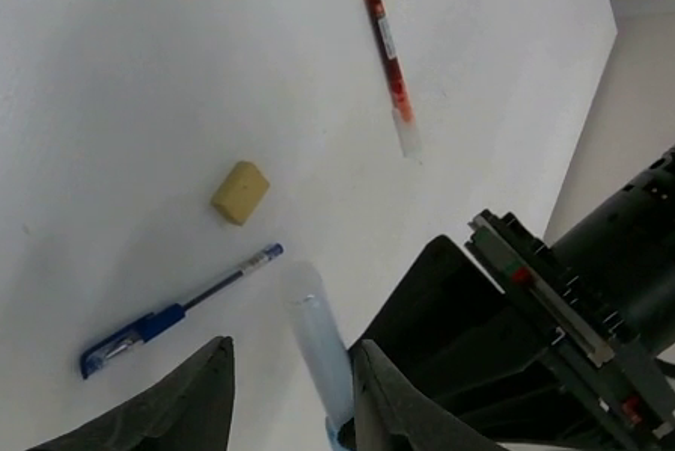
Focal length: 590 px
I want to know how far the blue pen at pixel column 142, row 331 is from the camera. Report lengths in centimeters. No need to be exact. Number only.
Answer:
32
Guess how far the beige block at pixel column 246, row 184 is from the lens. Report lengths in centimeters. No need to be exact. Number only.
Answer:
35
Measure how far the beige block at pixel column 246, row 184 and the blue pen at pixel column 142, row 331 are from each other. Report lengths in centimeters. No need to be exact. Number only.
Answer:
10
